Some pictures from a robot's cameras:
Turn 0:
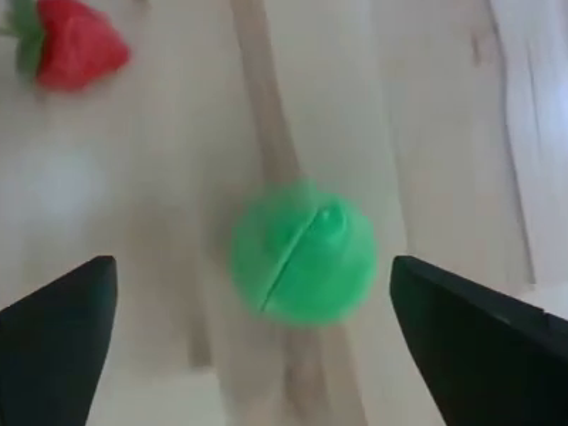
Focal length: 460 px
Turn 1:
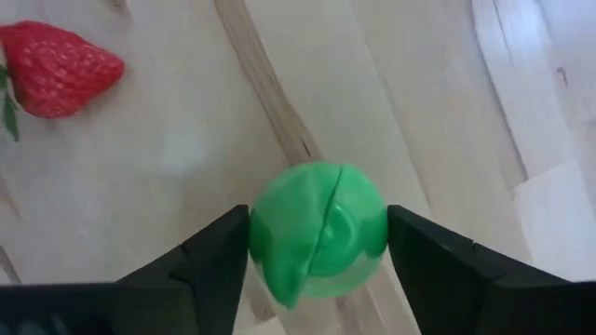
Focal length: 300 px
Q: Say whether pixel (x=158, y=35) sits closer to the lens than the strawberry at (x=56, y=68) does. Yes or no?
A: no
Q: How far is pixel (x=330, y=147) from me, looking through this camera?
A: 140 millimeters
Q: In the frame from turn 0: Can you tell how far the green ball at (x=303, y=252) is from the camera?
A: 158 millimeters
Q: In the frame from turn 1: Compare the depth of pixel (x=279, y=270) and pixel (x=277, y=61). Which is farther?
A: pixel (x=277, y=61)
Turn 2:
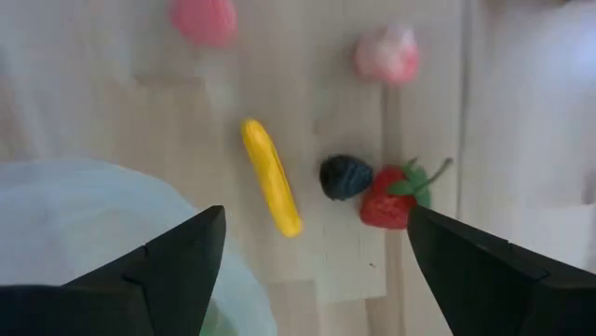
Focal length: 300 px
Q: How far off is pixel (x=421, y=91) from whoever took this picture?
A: 158 millimeters
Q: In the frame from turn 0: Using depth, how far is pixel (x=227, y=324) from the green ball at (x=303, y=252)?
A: 51 millimeters
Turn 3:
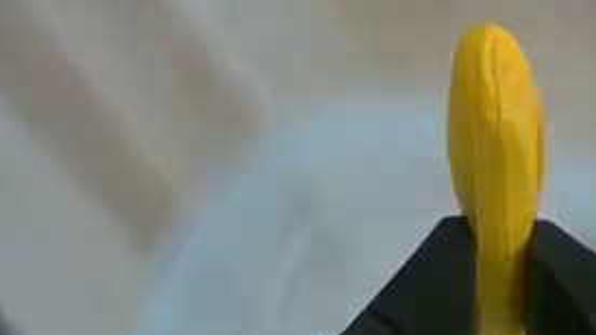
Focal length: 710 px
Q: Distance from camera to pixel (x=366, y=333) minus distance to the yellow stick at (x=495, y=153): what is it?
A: -23 millimeters
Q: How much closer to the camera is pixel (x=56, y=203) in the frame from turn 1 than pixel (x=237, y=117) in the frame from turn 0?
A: 57 millimeters
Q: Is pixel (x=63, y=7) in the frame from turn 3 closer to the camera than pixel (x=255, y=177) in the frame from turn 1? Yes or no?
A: no
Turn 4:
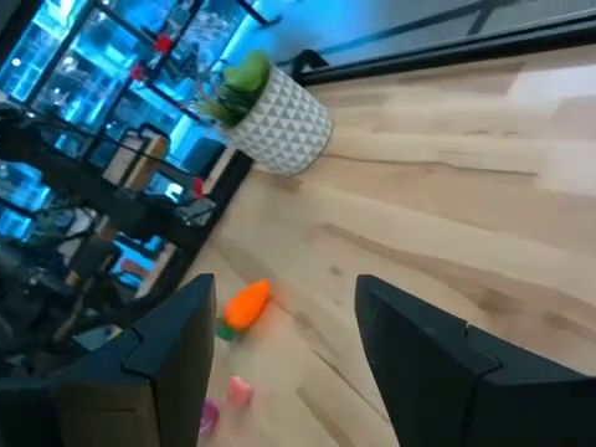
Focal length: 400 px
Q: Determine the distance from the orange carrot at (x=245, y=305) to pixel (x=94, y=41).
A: 4541 millimeters
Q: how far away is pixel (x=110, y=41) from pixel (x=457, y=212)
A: 4677 millimeters
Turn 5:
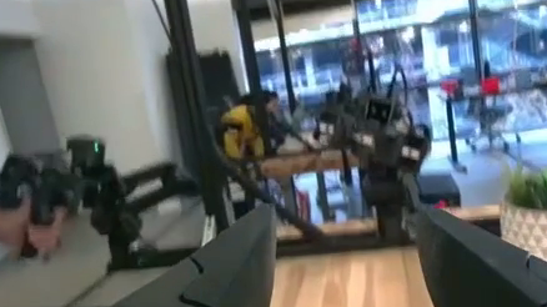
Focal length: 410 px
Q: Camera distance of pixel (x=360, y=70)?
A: 4623 millimeters
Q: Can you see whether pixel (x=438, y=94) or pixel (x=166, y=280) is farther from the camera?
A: pixel (x=438, y=94)
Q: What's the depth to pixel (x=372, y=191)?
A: 790 millimeters
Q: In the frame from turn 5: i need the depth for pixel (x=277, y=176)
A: 1993 millimeters
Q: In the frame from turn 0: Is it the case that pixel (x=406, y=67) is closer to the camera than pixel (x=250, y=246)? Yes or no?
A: no
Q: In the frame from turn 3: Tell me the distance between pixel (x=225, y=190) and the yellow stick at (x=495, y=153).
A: 188 millimeters
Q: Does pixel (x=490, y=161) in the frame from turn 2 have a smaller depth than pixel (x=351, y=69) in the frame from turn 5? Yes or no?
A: yes
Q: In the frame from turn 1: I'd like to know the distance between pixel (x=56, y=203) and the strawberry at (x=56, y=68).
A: 56 millimeters
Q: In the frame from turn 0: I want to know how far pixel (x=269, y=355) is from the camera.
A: 190 millimeters
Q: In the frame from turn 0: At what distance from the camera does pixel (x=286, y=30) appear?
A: 185 millimeters
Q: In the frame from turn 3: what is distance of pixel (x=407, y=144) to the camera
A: 235 millimeters
